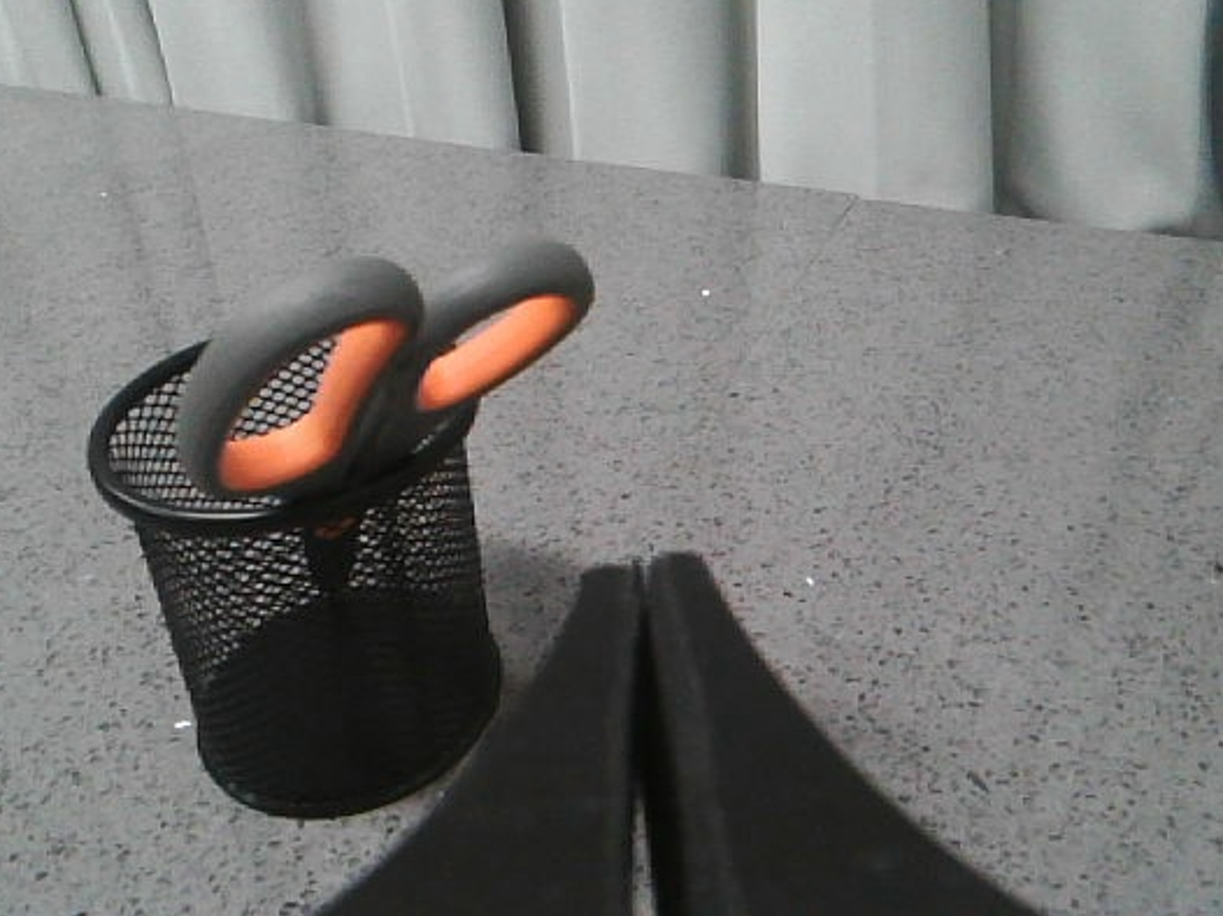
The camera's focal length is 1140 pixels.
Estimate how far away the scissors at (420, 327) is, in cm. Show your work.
Actual span ≈ 8.4 cm
Edge pixels: (181, 465), (565, 245)
Apparent span = √((565 − 181)² + (465 − 245)²) = 443 px
Depth = focal length × actual span / apparent span = 1140 × 8.4 / 443 = 21.6 cm
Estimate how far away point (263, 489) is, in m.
0.232
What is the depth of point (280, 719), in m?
0.270
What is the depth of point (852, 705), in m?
0.311
